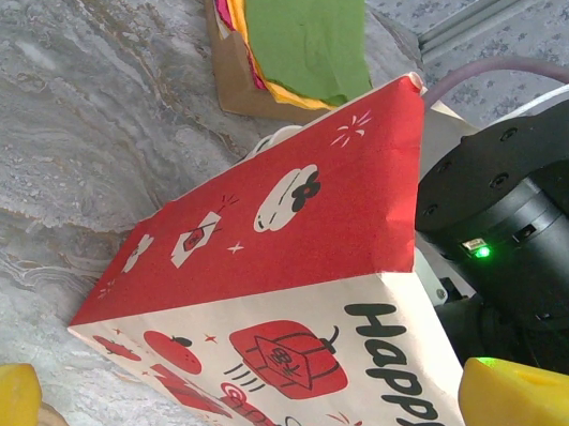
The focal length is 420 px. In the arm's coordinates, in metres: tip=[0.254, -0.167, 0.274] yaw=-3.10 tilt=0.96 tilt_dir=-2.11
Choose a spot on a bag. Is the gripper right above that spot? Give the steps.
Bag: at (265, 301)
Going straight down, the gripper lands at: (16, 366)
Offset right in the image: about 0.034 m
Offset up in the image: about 0.025 m
Image right, in the arm's axes = (cos(yaw), sin(yaw)) = (cos(-3.10), sin(-3.10)) = (-0.999, -0.042)
Image up, in the arm's axes = (-sin(yaw), cos(yaw)) = (0.042, -0.999)
Move = offset right * image right + offset up * image up = 0.034 * (-0.999, -0.042) + 0.025 * (0.042, -0.999) = (-0.033, -0.026) m
Target = tip + move = (0.254, -0.167) + (-0.033, -0.026) = (0.221, -0.193) m
Distance to move = sqrt((-0.033)^2 + (-0.026)^2) = 0.042 m
Lined up (within 0.02 m)? 0.042 >= 0.02, so no
